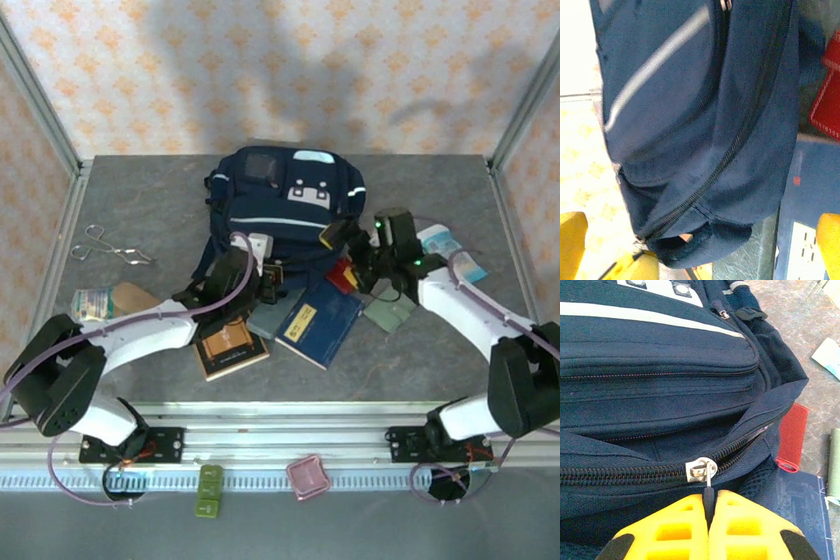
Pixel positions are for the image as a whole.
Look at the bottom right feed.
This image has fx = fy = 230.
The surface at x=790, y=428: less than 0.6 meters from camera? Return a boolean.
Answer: true
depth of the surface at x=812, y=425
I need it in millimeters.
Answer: 323 millimeters
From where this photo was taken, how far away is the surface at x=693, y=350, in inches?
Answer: 7 inches
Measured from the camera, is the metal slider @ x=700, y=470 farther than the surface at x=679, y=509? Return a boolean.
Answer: true
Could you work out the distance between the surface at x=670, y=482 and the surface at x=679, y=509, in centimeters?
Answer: 2 centimeters
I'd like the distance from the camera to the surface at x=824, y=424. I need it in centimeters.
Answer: 33 centimeters
